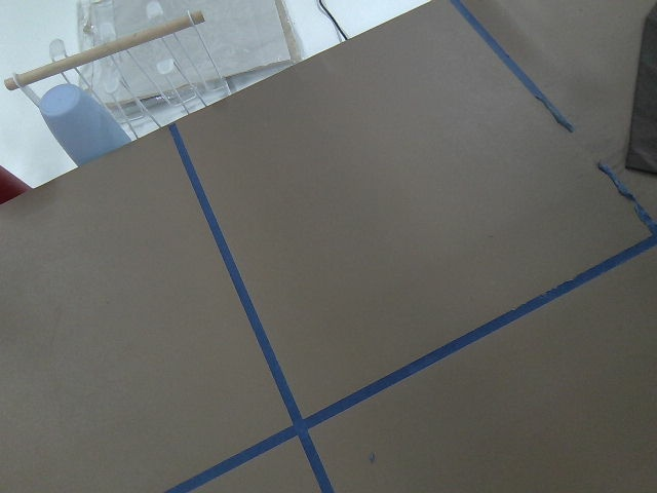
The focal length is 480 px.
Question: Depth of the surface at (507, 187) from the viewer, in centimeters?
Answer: The surface at (507, 187) sits about 51.8 centimeters away.

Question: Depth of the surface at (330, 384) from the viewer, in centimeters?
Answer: The surface at (330, 384) sits about 46.5 centimeters away.

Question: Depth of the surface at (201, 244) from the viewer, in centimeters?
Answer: The surface at (201, 244) sits about 53.9 centimeters away.

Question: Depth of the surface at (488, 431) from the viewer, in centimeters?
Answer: The surface at (488, 431) sits about 43.2 centimeters away.

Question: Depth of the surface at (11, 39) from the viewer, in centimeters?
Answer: The surface at (11, 39) sits about 84.5 centimeters away.

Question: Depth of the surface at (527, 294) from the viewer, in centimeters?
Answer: The surface at (527, 294) sits about 47.2 centimeters away.

